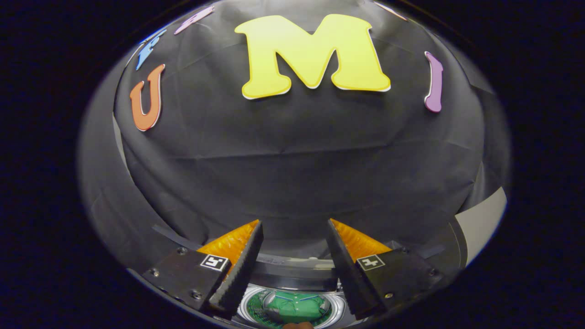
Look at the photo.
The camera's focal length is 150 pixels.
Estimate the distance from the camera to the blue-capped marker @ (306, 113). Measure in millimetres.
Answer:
I can't find the blue-capped marker in this picture.
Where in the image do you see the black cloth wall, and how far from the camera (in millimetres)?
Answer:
(292, 173), 424 mm
